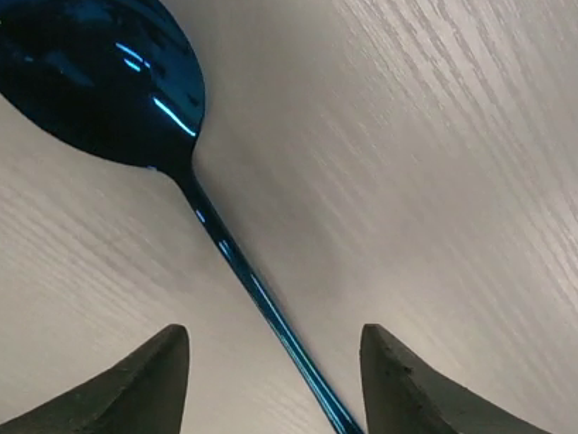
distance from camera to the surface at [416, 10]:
128 millimetres
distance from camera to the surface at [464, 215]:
156 millimetres
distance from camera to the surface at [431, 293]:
168 millimetres
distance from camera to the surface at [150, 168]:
139 millimetres
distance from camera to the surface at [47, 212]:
146 millimetres
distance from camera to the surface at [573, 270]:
168 millimetres
